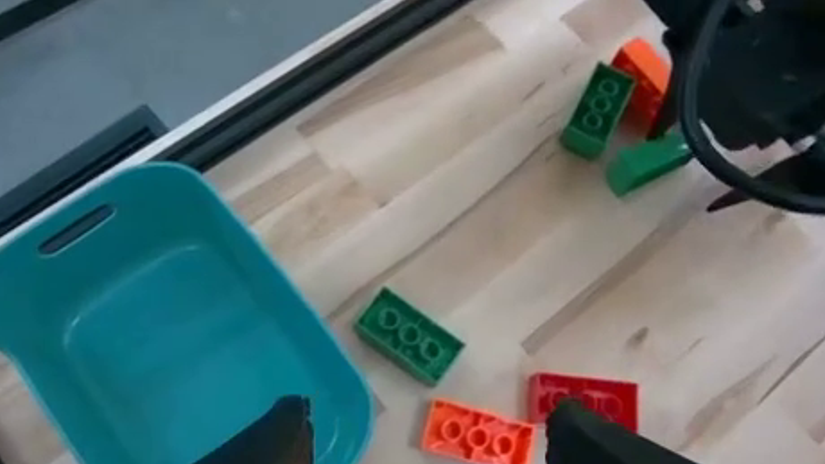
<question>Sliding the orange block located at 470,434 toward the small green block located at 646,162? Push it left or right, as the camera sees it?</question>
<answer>right</answer>
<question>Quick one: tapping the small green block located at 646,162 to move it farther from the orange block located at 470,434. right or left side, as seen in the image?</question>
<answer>left</answer>
